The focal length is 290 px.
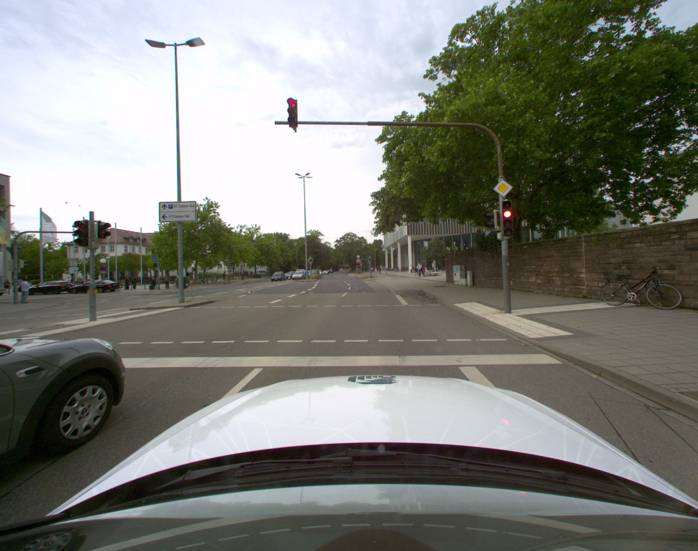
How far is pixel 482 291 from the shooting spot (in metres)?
14.8

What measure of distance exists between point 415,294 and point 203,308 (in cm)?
1045

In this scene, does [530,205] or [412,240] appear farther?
[412,240]

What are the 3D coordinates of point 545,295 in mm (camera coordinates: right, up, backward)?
(7927, -802, -11387)

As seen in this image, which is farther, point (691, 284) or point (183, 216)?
point (183, 216)

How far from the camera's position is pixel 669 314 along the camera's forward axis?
6517 mm

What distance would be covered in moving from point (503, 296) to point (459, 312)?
14.3 ft

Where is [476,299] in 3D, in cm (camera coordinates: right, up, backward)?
(551, -100, -1237)

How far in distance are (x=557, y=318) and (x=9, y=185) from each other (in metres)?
80.2

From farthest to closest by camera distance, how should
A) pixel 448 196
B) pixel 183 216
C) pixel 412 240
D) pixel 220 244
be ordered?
pixel 412 240, pixel 220 244, pixel 183 216, pixel 448 196

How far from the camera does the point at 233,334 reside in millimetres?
7132

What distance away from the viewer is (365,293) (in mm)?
17971

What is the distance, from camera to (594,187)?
1841 centimetres

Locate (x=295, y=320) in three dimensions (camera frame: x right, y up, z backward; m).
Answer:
(-1.52, -1.28, -8.76)

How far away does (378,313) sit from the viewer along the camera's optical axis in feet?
32.2

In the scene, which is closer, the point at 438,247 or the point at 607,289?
the point at 607,289

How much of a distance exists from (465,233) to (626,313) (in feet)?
198

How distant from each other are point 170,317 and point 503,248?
1508 cm

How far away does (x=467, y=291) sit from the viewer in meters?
15.4

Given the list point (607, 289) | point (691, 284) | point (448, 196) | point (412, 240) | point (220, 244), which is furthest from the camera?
point (412, 240)

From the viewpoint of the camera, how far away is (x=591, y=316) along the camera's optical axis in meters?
7.13

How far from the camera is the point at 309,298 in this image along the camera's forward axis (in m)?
15.4

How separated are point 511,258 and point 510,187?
22.5ft
